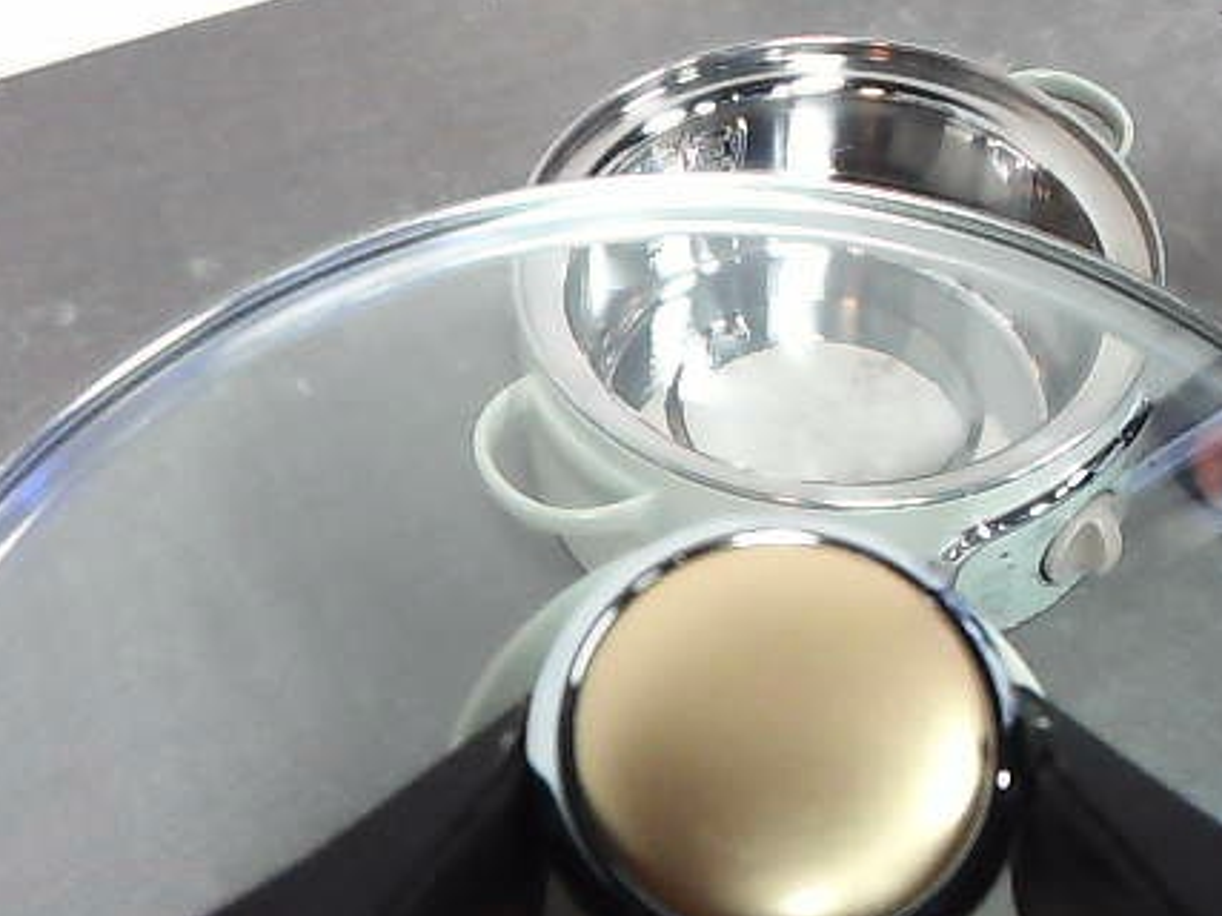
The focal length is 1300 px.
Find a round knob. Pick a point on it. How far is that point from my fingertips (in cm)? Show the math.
Where the fingertips would meet: pixel (775, 734), depth: about 13.3 cm
Round knob: pixel (785, 714), depth: about 10.7 cm
Forward = object depth - fingertip depth = 10.7 - 13.3 = -2.6 cm
Right of the fingertips: about 0.1 cm
Down from the fingertips: about -0.7 cm
Total distance = sqrt(forward^2 + right^2 + down^2) = sqrt((-2.6)^2 + 0.1^2 + (-0.7)^2) = 2.7 cm
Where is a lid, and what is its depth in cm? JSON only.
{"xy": [218, 614], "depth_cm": 51.6}
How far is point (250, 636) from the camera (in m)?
0.51
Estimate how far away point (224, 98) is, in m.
0.72
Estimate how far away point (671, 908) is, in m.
0.10
